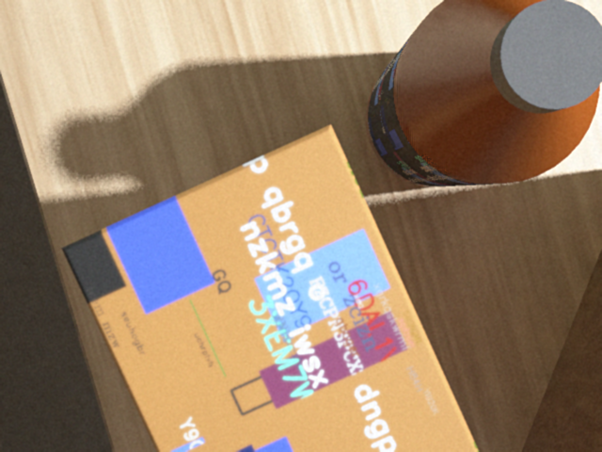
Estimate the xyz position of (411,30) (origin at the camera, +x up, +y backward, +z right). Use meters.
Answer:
(0.099, -0.438, 0.056)

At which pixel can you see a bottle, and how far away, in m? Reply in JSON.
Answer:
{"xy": [487, 92], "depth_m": 0.262}

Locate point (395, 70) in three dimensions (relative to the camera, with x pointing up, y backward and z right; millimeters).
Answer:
(58, -319, 35)

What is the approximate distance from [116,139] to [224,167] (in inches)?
2.23

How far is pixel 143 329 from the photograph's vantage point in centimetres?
15.4

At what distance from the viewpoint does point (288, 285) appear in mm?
154

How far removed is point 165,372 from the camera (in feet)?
0.506

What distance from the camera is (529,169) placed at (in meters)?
0.293

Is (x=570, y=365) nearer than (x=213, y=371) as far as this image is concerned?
No

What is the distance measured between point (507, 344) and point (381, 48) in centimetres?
16.5

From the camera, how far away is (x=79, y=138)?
17.27 inches

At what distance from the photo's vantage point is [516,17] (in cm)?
23.6

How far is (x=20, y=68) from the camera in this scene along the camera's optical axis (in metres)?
0.437

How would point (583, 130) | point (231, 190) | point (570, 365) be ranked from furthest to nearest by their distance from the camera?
point (570, 365) → point (583, 130) → point (231, 190)

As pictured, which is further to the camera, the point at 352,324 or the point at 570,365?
the point at 570,365

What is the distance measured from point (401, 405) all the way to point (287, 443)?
22 mm

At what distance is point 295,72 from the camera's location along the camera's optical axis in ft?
1.439

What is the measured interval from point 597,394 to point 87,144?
27.3 cm
